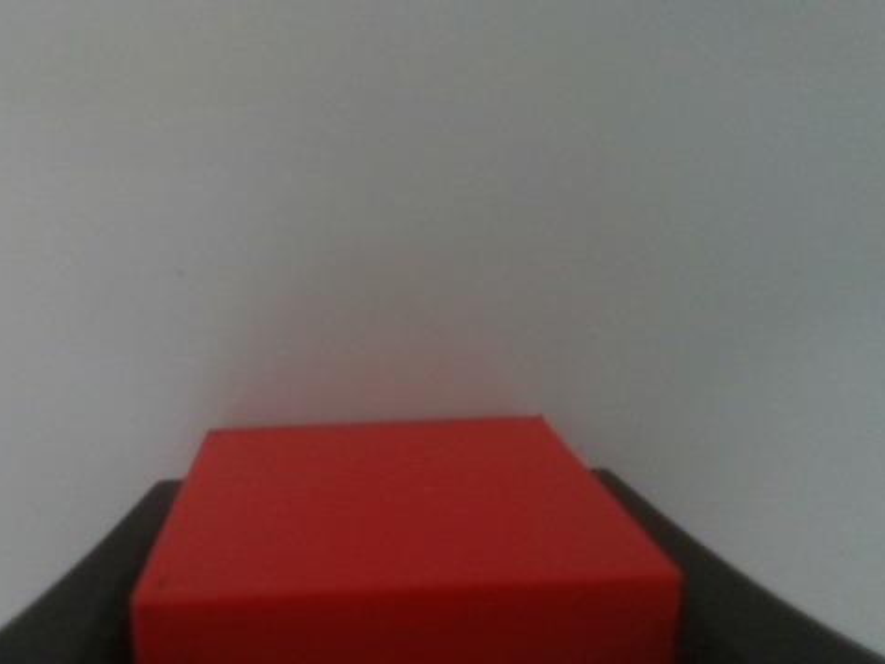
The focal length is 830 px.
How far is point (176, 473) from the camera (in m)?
0.14
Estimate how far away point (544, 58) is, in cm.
13.3
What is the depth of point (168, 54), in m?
0.13
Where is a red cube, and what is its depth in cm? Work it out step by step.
Location: (399, 543)
Opposite edges: (159, 540), (648, 540)
Size in the image = 648 − 159 = 489 px
Physical size ≈ 5.5 cm
Depth = focal length × physical size / size in the image = 830 × 5.5 / 489 = 9.3 cm
